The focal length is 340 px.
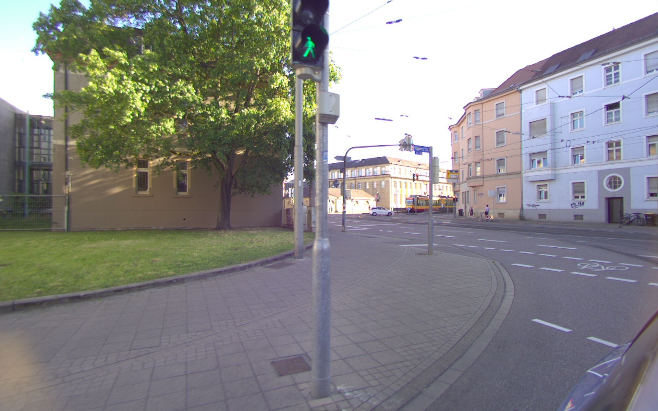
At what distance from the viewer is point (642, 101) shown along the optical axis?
28.8m

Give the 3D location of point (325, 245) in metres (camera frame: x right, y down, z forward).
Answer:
(0.02, 1.59, 12.91)

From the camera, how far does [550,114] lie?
35510 mm

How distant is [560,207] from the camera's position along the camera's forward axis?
3519 centimetres

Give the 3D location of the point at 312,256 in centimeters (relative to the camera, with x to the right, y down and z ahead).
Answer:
(-36, 159, 1033)

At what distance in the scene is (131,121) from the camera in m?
13.8

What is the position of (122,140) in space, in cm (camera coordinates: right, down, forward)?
(-809, -236, 1364)

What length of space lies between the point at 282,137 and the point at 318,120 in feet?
40.6

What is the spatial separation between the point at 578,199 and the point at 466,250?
97.8ft

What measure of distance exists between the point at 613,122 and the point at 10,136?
51965 mm

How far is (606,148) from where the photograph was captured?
103 feet

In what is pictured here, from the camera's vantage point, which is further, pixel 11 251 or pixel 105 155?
pixel 105 155

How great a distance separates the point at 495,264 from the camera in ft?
28.8

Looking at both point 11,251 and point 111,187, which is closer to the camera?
point 11,251

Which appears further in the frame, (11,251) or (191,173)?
(191,173)

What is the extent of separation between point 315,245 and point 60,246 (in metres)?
8.51

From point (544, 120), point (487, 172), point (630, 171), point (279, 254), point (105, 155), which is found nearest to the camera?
point (279, 254)

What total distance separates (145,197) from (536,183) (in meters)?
38.2

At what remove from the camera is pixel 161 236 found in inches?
570

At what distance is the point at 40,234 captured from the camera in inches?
632

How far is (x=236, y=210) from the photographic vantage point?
76.1 ft

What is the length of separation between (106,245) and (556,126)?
40.6 m

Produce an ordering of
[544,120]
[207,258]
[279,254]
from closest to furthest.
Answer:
[207,258], [279,254], [544,120]
